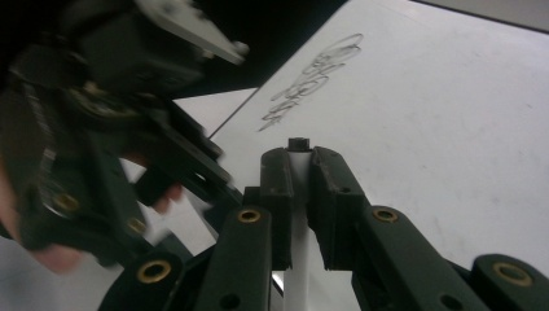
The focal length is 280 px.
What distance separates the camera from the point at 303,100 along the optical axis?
0.964ft

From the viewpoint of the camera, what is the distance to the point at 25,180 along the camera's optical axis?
107 mm

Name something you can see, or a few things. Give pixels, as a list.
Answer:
- white marker (297,214)

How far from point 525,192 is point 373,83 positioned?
14.4cm

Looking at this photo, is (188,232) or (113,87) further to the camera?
(188,232)

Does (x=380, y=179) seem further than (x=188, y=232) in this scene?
No

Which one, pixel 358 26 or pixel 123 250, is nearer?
pixel 123 250

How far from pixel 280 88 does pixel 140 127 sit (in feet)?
0.65

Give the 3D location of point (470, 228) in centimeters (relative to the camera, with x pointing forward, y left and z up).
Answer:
(18.6, -13.1, -4.9)

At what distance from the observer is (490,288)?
5.3 cm

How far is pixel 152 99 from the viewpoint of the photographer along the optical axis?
0.14m

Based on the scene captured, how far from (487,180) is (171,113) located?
8.44 inches

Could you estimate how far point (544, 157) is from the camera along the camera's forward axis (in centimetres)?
18.8

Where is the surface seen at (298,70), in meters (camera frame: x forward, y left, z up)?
(0.316, -0.027, 0.095)

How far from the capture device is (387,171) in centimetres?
22.5

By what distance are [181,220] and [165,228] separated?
0.02 m

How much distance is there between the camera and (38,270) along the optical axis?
229mm

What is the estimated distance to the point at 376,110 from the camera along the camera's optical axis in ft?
0.84
